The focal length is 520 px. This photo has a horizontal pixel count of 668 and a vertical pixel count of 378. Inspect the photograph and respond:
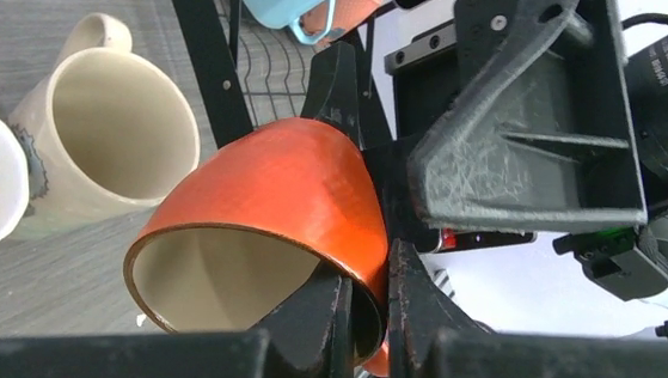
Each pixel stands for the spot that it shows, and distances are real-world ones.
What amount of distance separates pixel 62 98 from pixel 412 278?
0.286 meters

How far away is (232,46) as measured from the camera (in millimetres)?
493

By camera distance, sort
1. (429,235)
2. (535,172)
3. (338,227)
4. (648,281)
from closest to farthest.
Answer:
(338,227) → (535,172) → (429,235) → (648,281)

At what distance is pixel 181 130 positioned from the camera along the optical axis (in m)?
0.336

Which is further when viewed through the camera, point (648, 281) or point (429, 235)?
point (648, 281)

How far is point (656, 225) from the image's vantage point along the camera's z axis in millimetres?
257

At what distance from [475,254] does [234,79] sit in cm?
54.9

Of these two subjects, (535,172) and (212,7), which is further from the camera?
(212,7)

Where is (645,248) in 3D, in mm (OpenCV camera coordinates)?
(160, 30, 252)

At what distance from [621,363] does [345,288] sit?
0.075 metres

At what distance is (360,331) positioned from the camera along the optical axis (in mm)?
119

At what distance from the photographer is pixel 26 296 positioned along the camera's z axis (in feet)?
1.195

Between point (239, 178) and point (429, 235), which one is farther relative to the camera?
point (429, 235)

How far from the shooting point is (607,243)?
0.259 m

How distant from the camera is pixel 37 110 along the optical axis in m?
0.269

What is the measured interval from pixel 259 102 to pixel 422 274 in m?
0.509

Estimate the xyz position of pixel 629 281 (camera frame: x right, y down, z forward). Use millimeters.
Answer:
(160, 50, 266)

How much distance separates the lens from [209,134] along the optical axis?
0.542 m

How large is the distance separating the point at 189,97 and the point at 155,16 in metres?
0.085

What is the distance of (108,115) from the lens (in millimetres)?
348

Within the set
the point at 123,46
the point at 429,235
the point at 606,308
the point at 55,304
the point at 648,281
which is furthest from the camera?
the point at 606,308

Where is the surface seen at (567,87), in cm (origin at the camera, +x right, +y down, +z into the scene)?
(7.3, -3.2, 15.6)

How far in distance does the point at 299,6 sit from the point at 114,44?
0.314 meters
